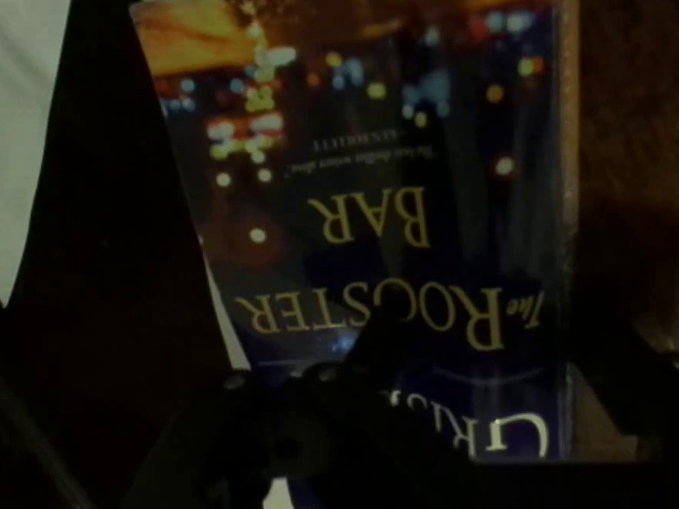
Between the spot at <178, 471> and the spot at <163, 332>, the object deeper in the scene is the spot at <163, 332>.
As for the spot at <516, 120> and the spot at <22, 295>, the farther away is the spot at <22, 295>.
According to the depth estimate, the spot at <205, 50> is 5.9 inches from the camera.
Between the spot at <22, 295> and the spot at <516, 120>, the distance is 9.1 inches.
